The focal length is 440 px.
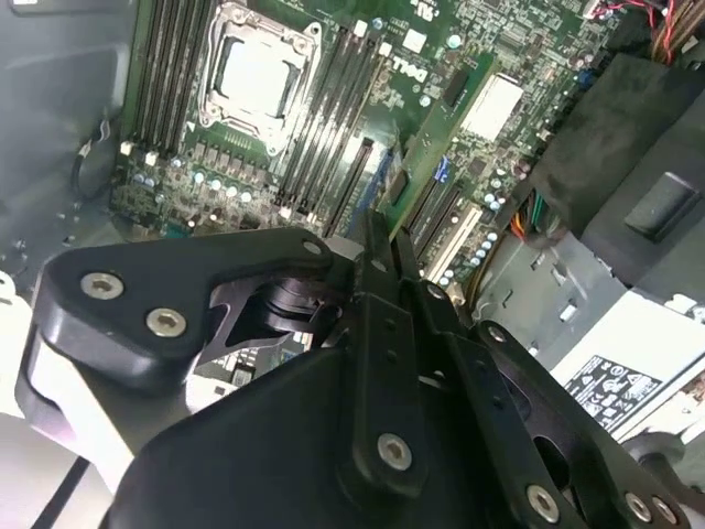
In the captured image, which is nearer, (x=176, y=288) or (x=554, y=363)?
(x=176, y=288)

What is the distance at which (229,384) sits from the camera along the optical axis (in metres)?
0.28

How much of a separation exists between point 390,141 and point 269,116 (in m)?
0.10

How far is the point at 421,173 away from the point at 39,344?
4.72 inches

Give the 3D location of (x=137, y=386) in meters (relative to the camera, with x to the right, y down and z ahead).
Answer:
(-0.034, 0.020, 0.068)

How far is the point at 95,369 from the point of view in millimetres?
68

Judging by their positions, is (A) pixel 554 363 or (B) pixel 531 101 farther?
(B) pixel 531 101

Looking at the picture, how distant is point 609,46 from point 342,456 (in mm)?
337

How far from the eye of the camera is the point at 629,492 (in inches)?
3.21

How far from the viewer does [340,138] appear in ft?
1.12

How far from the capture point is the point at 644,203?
0.723 feet

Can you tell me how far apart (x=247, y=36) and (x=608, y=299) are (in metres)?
0.29

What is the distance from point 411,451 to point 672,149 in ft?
0.74

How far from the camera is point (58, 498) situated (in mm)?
1381

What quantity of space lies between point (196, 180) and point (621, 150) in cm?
30.4

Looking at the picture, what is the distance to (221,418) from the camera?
64 mm

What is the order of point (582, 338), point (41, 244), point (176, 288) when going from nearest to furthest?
point (176, 288) < point (582, 338) < point (41, 244)

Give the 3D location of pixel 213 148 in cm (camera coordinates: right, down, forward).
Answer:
(-11.0, -9.1, 34.8)

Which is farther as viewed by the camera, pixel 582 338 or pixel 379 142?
pixel 379 142

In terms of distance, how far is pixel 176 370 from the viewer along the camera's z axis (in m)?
0.07

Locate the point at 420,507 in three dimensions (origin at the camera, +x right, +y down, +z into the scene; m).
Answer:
(0.010, 0.036, 0.064)

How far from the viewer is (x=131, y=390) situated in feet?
0.22

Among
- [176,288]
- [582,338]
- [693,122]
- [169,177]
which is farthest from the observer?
[169,177]
